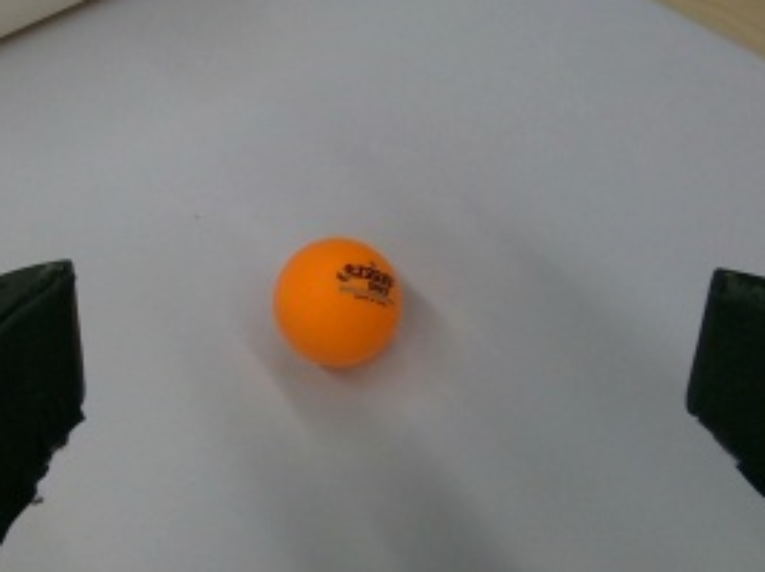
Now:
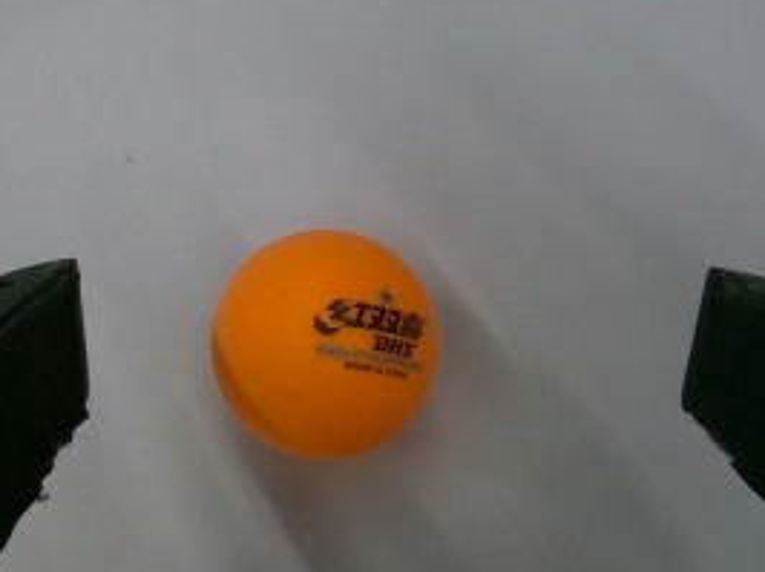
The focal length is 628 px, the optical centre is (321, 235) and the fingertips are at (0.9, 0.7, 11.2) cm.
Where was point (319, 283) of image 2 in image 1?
[337, 258]
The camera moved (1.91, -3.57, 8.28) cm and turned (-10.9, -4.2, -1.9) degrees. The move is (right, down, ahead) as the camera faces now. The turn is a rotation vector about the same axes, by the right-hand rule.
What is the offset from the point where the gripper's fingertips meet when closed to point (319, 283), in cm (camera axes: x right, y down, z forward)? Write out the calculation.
Same point in image 1: (337, 258)
Lens distortion: small
Without the rotation = (337, 258) rotated by (10.9, 4.2, 1.9) degrees = (385, 139)
Disparity in y = 139 - 283 = -144 px
Pixels from centre = 139 - 235 = -96 px
Depth = (focal length × move down - pixels from centre × move ahead) / disparity = (628 × (-3.57) - (-96) × 8.28) / (-144) = (-2241.96 - (-794.88)) / (-144) = -1447.08 / (-144) = 10.0 cm
Right of the camera = (x - centre x) × depth / focal length = (319 - 321) × 10.0 / 628 = 0.0 cm
Down from the camera = (y - centre y) × depth / focal length = (283 - 235) × 10.0 / 628 = 0.8 cm
Offset = (right, down, depth) - fingertips = (0.0, 0.8, 10.0) - (0.9, 0.7, 11.2) = (-0.9, 0.1, -1.2) cm
Is that point where the fingertips would close? yes
